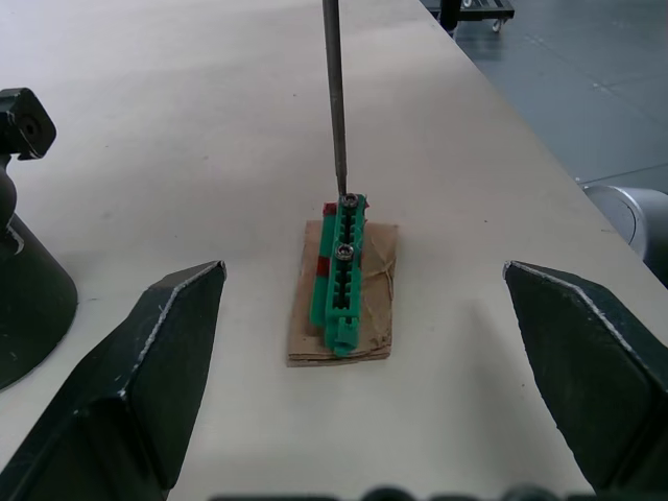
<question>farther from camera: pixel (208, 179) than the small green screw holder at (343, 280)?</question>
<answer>yes</answer>
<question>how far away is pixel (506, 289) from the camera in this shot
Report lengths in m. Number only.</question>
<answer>0.119</answer>
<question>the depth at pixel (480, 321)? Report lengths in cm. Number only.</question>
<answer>11.2</answer>
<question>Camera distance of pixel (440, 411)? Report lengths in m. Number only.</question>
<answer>0.097</answer>
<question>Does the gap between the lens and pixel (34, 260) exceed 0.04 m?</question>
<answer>yes</answer>
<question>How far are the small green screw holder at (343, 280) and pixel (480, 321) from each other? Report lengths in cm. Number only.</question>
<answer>3.9</answer>
